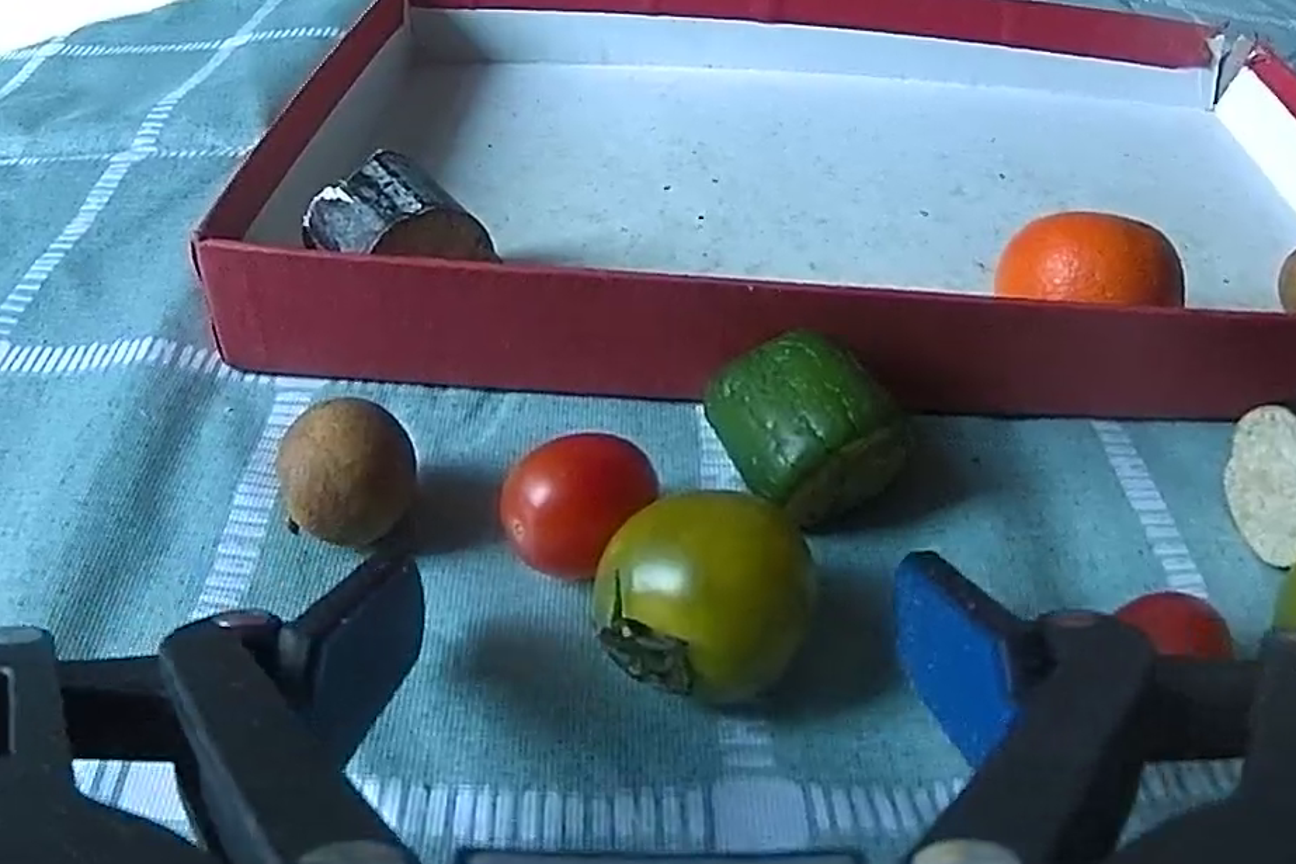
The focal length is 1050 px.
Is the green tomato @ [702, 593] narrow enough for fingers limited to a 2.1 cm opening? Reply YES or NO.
NO

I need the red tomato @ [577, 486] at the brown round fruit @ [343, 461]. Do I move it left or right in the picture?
Left

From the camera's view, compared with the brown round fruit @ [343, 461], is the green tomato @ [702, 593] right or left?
Right

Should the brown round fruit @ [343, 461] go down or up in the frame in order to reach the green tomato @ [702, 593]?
Down

